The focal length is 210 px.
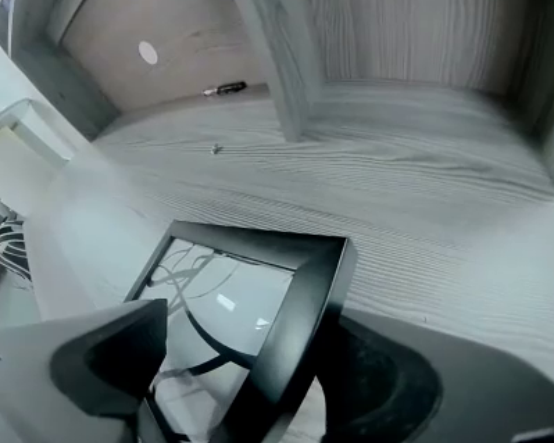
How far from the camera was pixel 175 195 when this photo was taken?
0.206 meters

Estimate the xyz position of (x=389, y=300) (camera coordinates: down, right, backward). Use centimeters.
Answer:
(4.6, 6.6, -11.5)

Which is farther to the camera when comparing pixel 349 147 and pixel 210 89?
pixel 210 89

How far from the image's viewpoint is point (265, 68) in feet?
0.453

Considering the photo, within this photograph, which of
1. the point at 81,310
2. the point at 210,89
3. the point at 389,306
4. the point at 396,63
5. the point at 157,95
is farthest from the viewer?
the point at 157,95

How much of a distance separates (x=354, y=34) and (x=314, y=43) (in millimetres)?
48

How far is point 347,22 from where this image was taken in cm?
17.4

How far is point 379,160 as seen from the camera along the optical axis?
0.541 feet

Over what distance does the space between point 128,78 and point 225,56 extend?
28.9 cm

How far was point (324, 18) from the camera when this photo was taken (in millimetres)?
177

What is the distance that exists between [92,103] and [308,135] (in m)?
0.636

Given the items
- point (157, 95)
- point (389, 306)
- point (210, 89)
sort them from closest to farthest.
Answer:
point (389, 306) → point (210, 89) → point (157, 95)

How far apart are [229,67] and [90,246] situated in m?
0.333

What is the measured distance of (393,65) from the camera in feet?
0.656

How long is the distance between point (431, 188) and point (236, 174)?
166 millimetres

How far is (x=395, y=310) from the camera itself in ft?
0.366

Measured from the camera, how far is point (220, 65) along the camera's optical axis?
275 mm

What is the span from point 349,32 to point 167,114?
0.339m

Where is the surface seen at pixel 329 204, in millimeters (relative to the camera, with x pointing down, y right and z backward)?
(-12, 39, -156)

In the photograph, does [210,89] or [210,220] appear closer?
[210,220]

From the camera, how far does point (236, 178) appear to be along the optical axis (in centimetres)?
19.4

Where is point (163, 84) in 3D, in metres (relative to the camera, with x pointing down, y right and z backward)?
(-0.287, -0.228, -0.339)

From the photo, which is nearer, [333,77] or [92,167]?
[333,77]
